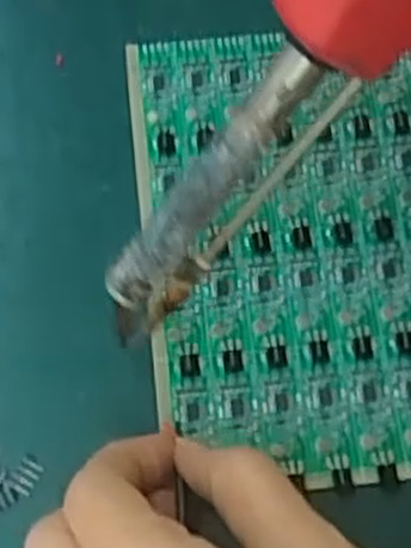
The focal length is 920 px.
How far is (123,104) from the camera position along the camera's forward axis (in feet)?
1.03

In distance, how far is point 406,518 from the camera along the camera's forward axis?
28.1 cm

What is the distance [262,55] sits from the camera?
32.3cm

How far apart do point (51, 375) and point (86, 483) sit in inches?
2.15

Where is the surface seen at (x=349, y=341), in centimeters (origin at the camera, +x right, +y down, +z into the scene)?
(4.5, 2.0, 29.4)

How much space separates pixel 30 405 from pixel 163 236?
77 millimetres

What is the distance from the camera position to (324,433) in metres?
0.29

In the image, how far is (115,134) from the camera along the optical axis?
0.31 metres

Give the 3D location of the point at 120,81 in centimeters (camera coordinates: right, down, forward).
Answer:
(-3.0, -6.7, 31.7)

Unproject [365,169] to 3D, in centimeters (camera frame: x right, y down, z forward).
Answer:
(5.3, -3.5, 31.1)

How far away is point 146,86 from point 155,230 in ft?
0.30

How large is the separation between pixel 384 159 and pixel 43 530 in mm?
159

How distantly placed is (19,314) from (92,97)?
0.08 meters

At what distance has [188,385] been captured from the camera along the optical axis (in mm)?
289

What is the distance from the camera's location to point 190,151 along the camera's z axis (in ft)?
1.02

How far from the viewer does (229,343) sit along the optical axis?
11.54 inches

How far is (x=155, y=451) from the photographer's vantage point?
27.0 centimetres

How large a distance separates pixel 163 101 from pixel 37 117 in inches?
1.72
